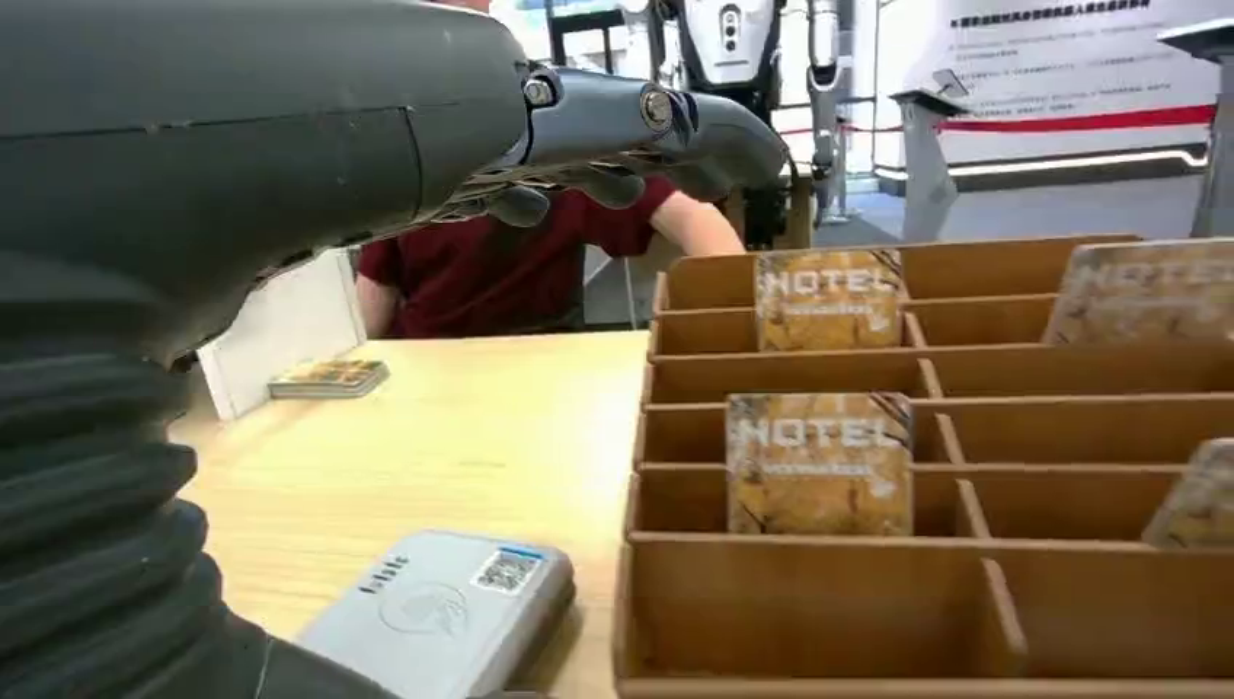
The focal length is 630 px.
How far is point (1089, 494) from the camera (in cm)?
17.6
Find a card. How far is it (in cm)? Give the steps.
Position in the image: (819, 450)
Edge pixels: (728, 464), (910, 464)
Size in pixels = 910 − 728 = 182 px
Real size ≈ 5.4 cm
Depth = focal length × real size ÷ size in pixels = 630 × 5.4 ÷ 182 = 18.7 cm
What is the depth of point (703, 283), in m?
0.278
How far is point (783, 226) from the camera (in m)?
1.829
